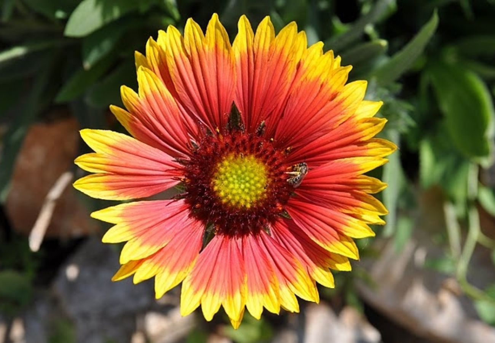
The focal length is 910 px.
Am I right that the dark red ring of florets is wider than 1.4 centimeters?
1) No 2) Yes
2)
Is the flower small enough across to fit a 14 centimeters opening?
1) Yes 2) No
1)
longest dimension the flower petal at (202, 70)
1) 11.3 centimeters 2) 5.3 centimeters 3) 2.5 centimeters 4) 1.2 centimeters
3)
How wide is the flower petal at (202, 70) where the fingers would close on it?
1.4 centimeters
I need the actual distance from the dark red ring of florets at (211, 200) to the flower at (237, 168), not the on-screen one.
1.0 centimeters
